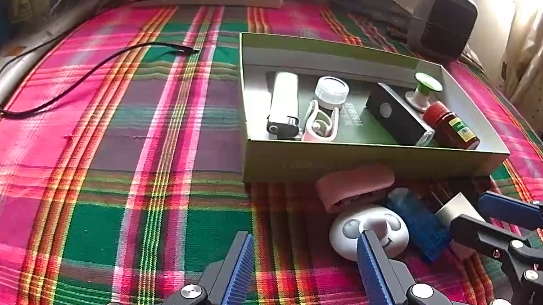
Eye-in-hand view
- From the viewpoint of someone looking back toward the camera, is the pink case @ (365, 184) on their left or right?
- Left
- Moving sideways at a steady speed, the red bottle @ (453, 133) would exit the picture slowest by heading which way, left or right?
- Left
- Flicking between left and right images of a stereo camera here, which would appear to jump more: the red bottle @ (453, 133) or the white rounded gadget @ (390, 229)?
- The white rounded gadget
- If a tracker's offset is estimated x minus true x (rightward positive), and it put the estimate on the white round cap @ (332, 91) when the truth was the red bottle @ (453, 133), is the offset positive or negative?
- Negative
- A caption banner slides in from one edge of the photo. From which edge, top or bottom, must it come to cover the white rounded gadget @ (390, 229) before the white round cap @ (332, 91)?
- Bottom
